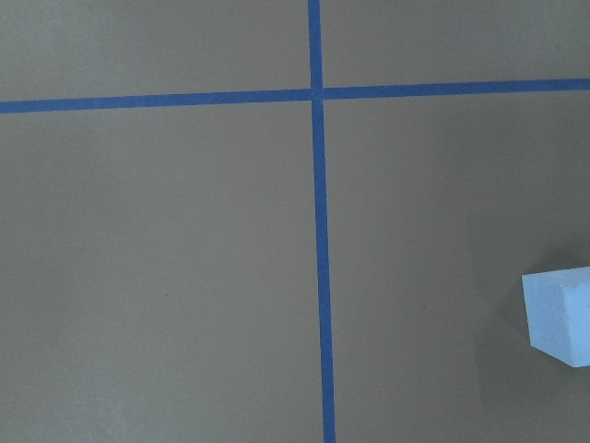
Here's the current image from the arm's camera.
does the spot at pixel <65, 259> exceed 23 cm in distance from the camera
1) No
2) Yes
=> 2
How far from the camera would you say the spot at pixel <64, 17> is?
1) 36.3 cm
2) 54.5 cm
3) 16.1 cm
4) 24.2 cm
=> 1
depth from camera for the spot at pixel <116, 295>
1) 12.5 cm
2) 21.2 cm
3) 61.8 cm
4) 36.2 cm
=> 4
How far is the spot at pixel <560, 265> from me, looking through this camera?
1) 108.7 cm
2) 35.7 cm
3) 62.3 cm
4) 20.4 cm
=> 2
For the log: distance between the spot at pixel <65, 259> and the spot at pixel <560, 265>?
1) 41.7 cm
2) 29.8 cm
=> 1
What's the straight distance from the spot at pixel <196, 293> over to the spot at pixel <116, 295>?
1) 1.7 cm
2) 13.8 cm
3) 6.8 cm
4) 3.4 cm
=> 3
